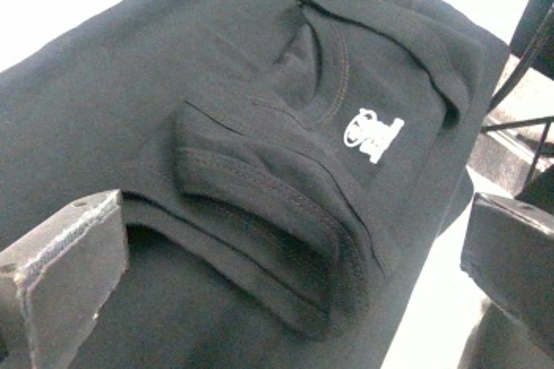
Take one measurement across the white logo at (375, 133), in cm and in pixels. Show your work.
Physical size ≈ 2.4 cm
Edges: (354, 118), (390, 144)
Size in pixels = sqrt((390 - 354)^2 + (144 - 118)^2) = 44 px
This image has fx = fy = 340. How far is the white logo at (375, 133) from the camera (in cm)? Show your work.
Distance from the camera = focal length * physical size / size in pixels = 340 * 2.4 / 44 = 18.5 cm
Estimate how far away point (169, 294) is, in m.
0.14
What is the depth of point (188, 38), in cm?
19.8
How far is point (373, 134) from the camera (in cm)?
18.3
